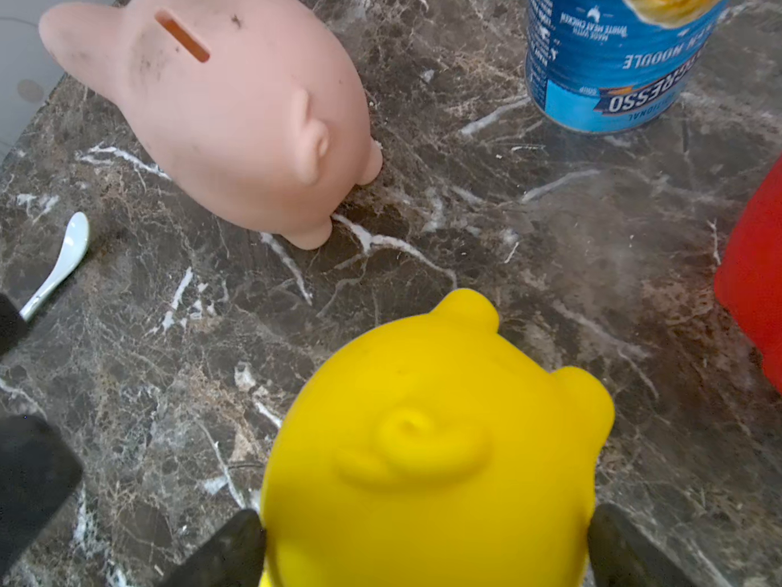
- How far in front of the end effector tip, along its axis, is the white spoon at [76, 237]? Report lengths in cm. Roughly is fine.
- 19 cm
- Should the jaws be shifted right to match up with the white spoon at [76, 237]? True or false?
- false
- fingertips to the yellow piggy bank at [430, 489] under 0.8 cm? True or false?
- false
